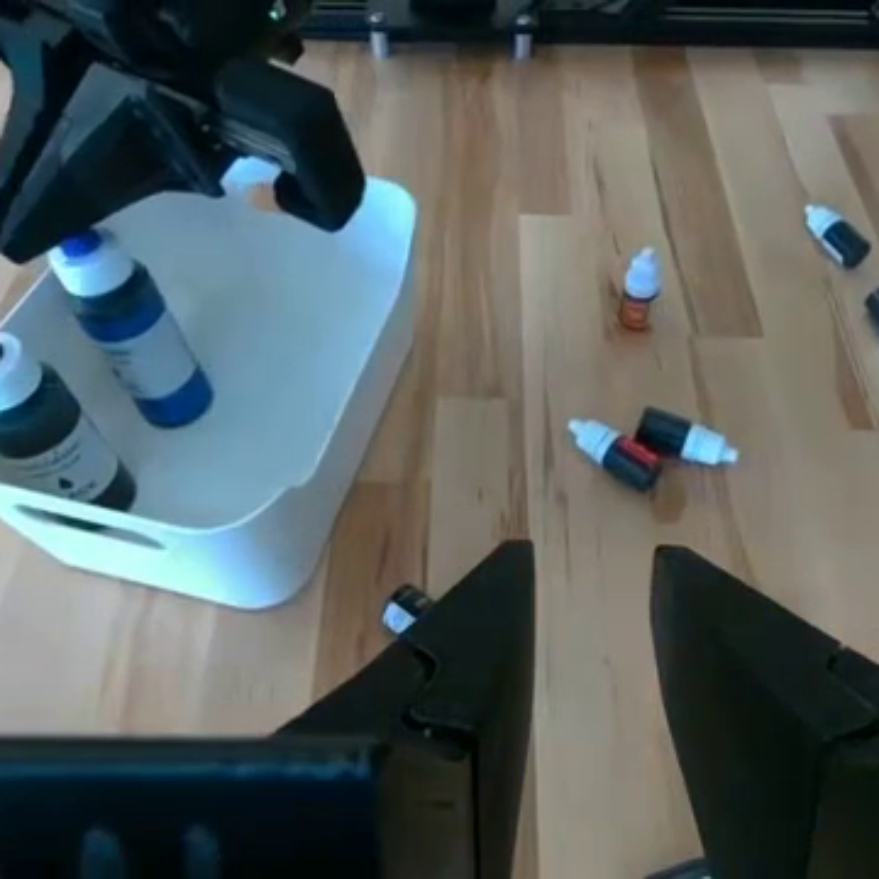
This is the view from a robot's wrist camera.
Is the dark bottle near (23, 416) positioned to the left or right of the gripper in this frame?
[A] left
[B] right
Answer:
[A]
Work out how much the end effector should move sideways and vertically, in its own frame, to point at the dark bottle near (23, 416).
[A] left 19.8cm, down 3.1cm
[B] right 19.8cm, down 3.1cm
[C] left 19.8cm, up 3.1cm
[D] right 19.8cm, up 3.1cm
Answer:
[A]
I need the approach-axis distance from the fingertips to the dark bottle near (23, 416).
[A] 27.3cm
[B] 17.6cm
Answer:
[B]
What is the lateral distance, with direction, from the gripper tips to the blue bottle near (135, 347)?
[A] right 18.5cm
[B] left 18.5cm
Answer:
[B]
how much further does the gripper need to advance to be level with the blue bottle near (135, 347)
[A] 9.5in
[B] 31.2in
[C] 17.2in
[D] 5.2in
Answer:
[A]
